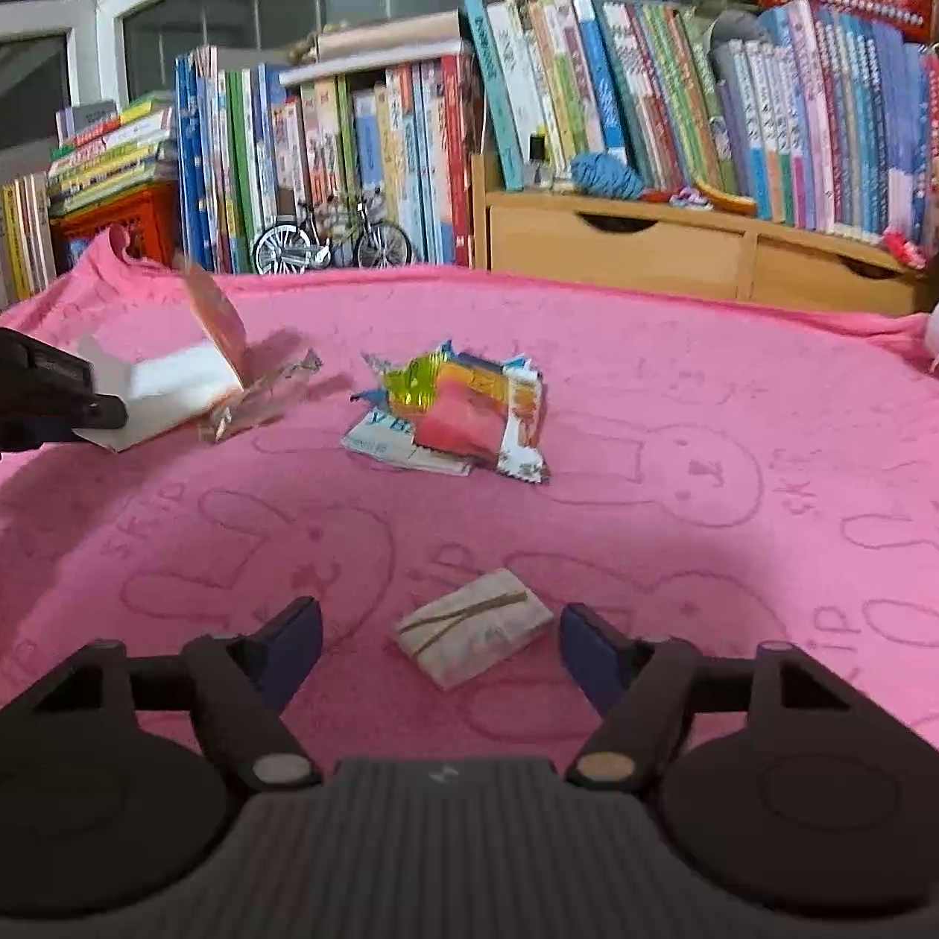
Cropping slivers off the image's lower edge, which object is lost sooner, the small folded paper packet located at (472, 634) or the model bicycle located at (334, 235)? The small folded paper packet.
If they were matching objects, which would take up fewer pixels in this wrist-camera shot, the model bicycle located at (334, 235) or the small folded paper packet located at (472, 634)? The model bicycle.
